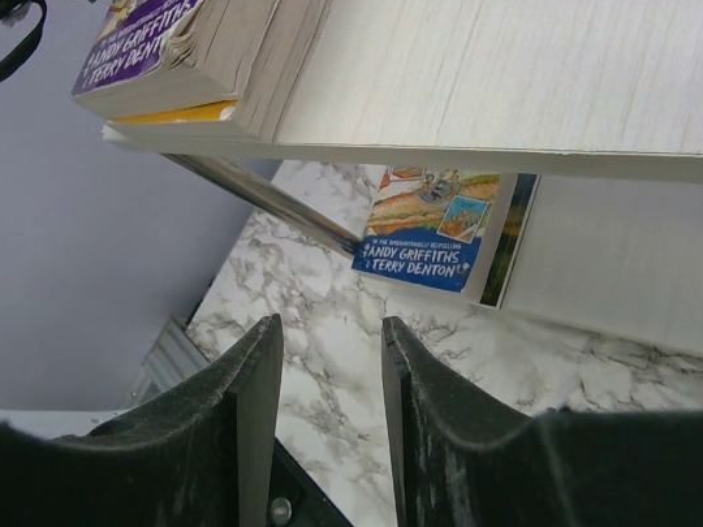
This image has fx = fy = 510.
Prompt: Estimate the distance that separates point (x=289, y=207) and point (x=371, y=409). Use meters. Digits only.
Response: 0.247

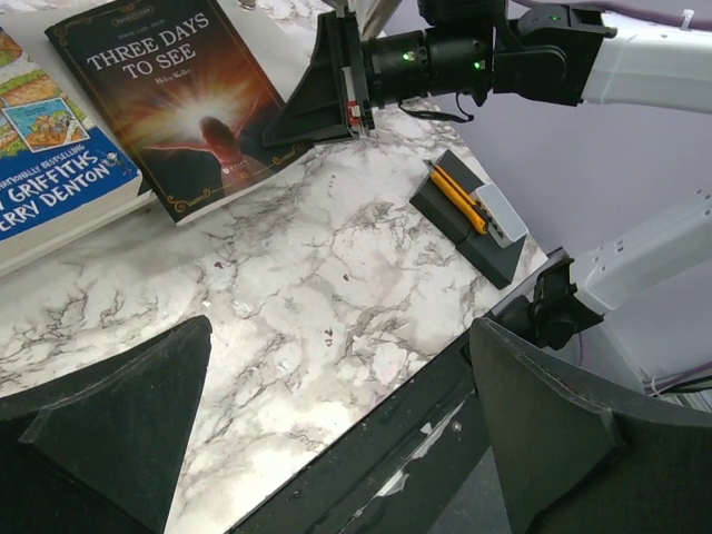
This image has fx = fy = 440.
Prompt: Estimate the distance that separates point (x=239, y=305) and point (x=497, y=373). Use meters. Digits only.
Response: 0.353

